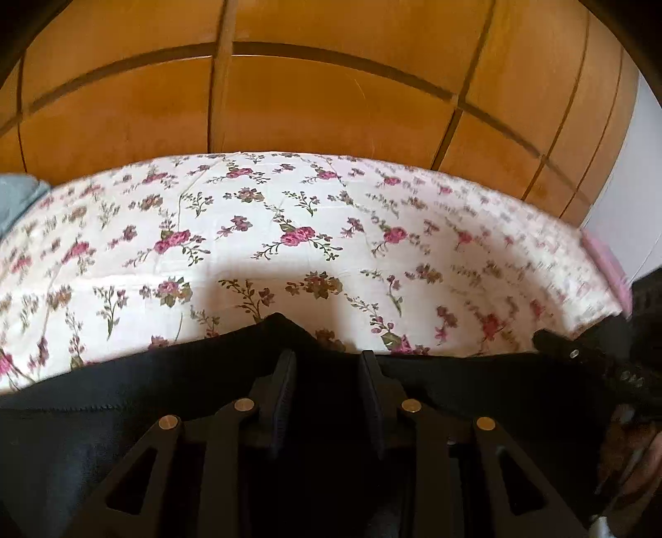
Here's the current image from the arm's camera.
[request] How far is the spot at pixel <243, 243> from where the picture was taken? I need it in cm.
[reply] 17.6 centimetres
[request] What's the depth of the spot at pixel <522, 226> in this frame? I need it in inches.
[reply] 13.3 inches
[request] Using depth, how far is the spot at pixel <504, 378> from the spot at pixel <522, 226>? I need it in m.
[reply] 0.350 metres
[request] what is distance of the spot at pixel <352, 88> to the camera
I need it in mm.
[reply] 279 millimetres
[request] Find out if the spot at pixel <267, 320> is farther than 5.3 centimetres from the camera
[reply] Yes
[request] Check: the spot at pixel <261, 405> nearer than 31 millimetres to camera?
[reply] No
